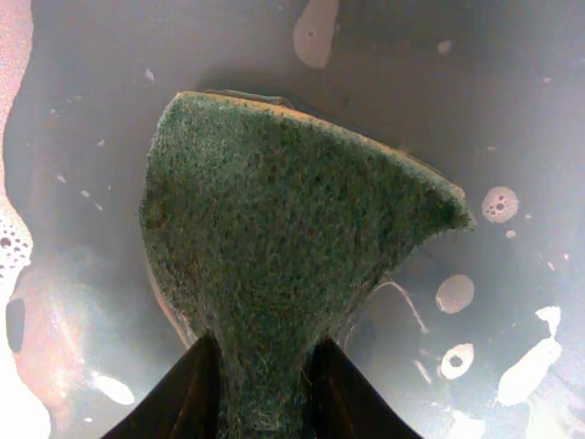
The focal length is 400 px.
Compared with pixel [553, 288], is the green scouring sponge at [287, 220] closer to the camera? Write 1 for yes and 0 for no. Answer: 1
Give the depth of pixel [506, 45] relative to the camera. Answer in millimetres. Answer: 92 millimetres
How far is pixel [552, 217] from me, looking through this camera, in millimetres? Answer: 99 millimetres
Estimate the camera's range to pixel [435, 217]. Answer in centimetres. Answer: 8.5 centimetres
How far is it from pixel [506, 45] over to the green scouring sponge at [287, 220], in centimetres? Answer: 6.4 centimetres
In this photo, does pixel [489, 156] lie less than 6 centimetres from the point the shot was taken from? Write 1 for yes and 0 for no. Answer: 0
